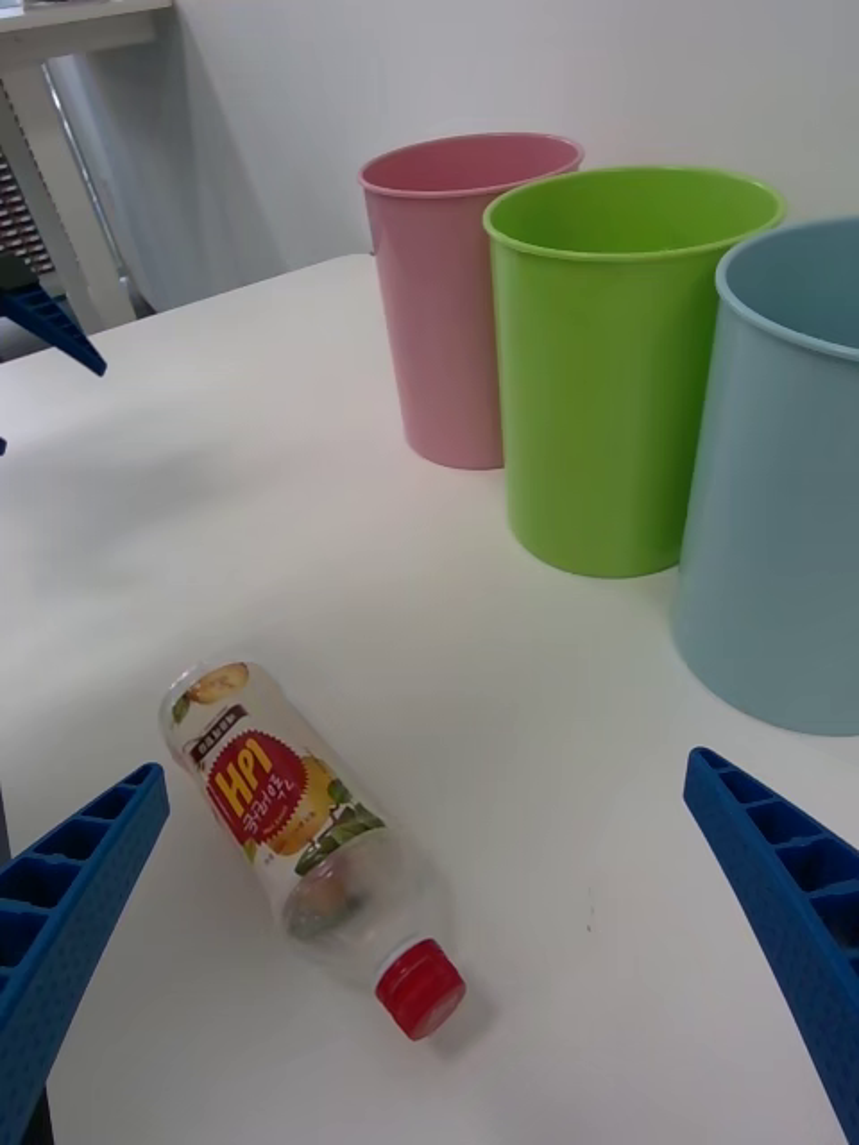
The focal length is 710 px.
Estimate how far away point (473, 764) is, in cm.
39.7
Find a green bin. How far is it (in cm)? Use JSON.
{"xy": [612, 364], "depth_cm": 39.4}
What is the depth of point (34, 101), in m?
1.277
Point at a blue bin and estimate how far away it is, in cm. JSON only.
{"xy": [790, 494], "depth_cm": 30.7}
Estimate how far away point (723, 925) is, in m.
0.321
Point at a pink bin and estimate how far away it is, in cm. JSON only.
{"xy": [450, 297], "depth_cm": 51.9}
